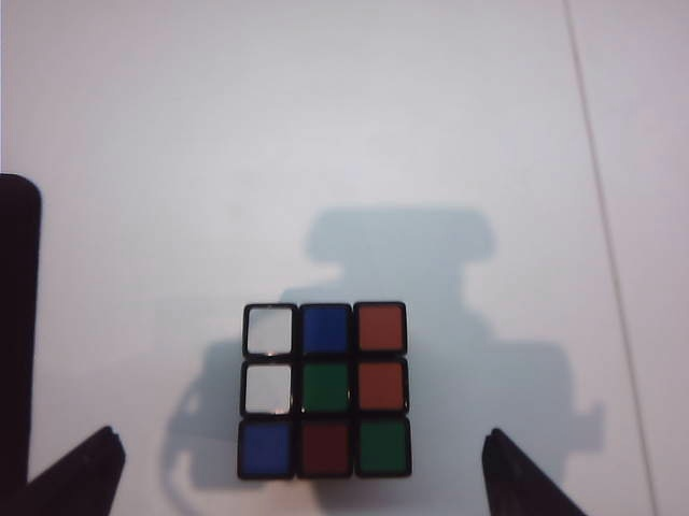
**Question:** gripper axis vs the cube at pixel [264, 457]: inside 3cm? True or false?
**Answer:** False

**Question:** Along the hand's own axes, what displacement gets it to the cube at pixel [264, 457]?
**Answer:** Left 2.0cm, down 5.7cm, forward 3.9cm

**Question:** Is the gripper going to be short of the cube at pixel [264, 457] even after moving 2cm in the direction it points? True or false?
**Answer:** True

